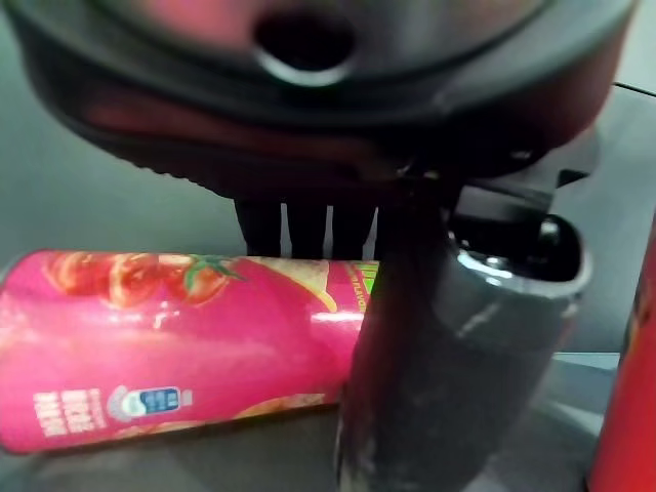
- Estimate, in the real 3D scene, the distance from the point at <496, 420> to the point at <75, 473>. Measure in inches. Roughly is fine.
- 5 inches.
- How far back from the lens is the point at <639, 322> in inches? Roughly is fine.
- 4 inches.
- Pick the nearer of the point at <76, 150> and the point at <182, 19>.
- The point at <182, 19>.
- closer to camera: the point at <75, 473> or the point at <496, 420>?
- The point at <496, 420>.
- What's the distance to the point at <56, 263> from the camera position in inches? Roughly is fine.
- 4 inches.
